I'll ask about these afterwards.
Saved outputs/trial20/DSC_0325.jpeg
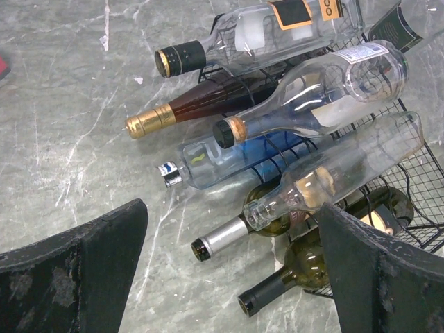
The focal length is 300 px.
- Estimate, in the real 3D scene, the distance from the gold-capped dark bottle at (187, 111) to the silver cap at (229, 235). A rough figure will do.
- 18 centimeters
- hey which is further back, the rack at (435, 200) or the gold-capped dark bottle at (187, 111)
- The rack
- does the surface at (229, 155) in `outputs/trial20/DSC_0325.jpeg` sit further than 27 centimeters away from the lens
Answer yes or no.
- Yes
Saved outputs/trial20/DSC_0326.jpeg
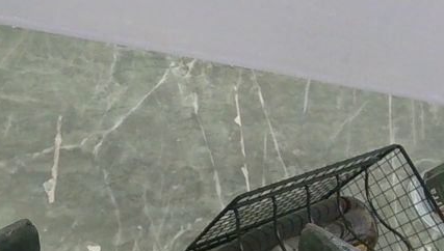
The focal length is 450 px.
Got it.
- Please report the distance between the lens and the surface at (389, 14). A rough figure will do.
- 61 centimeters
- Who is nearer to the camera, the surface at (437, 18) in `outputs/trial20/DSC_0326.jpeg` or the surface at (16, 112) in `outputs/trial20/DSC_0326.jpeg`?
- The surface at (16, 112) in `outputs/trial20/DSC_0326.jpeg`
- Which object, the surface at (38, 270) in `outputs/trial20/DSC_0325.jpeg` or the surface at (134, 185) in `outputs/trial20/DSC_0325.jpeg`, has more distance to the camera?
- The surface at (134, 185) in `outputs/trial20/DSC_0325.jpeg`
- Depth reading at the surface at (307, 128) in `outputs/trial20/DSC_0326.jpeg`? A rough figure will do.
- 63 centimeters
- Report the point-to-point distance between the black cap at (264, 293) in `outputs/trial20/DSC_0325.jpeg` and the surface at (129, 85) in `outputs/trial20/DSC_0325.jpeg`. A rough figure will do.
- 35 centimeters
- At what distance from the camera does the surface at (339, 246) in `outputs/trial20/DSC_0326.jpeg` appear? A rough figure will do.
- 12 centimeters
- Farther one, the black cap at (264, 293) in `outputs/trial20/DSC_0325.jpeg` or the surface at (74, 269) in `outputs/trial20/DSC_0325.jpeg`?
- The black cap at (264, 293) in `outputs/trial20/DSC_0325.jpeg`
